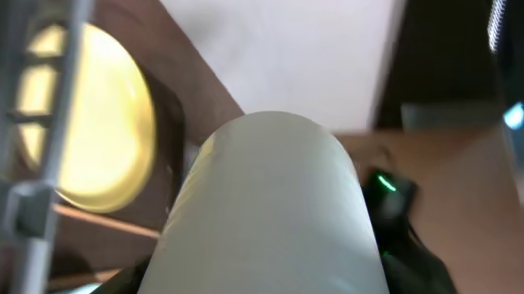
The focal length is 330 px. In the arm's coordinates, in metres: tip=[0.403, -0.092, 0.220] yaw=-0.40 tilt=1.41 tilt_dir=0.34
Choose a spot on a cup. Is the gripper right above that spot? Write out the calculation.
Cup: pixel (268, 228)
Spot straight below the gripper: left of the picture
Offset right in the picture ≈ -0.022 m (as if seen from straight overhead; perspective puts the point's pixel right of the landing spot)
Offset up in the picture ≈ 0.011 m
Picture right, in the arm's axes = (cos(yaw), sin(yaw)) = (cos(-0.40), sin(-0.40)) = (0.921, -0.389)
Picture up, in the arm's axes = (-sin(yaw), cos(yaw)) = (0.389, 0.921)
Move = offset right × picture right + offset up × picture up = -0.022 × (0.921, -0.389) + 0.011 × (0.389, 0.921) = (-0.016, 0.019) m
New position = tip + move = (0.403, -0.092) + (-0.016, 0.019) = (0.387, -0.073) m
Distance to move = √((-0.016)² + 0.019²) = 0.025 m
Lined up (within 0.02 m)? 0.025 ≥ 0.02, so no
